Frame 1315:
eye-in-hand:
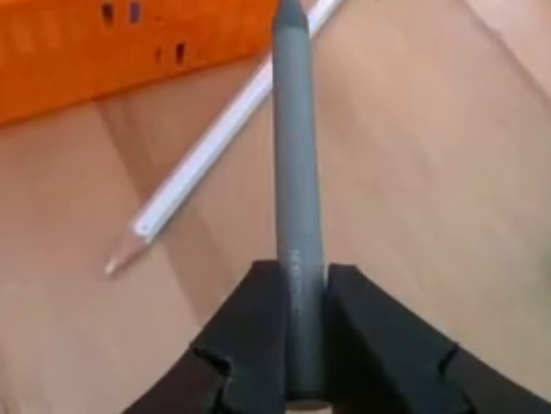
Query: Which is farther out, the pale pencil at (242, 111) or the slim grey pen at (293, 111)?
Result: The pale pencil.
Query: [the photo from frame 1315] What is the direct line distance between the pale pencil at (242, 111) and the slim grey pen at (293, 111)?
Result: 77 millimetres.
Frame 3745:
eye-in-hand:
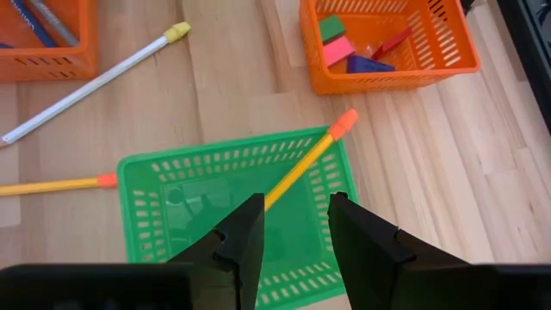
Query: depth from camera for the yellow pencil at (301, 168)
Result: 202 millimetres.
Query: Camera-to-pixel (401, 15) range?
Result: 308 millimetres.
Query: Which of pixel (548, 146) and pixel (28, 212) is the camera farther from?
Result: Pixel (548, 146).
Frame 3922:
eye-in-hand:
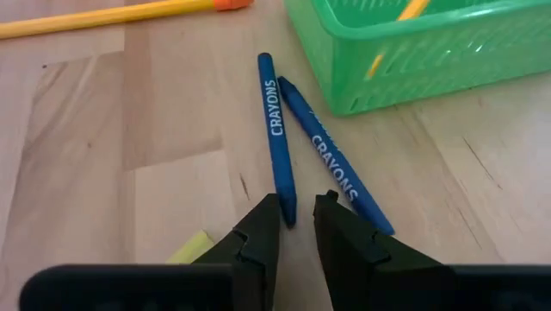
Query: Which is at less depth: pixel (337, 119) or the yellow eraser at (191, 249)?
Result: The yellow eraser at (191, 249).
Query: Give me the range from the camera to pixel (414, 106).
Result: 134 millimetres.
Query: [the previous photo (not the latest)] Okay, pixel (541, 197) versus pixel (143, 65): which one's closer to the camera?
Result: Pixel (143, 65).
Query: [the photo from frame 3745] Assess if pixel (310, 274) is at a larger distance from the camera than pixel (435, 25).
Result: No.
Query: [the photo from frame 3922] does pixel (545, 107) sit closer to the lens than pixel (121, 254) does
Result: No.
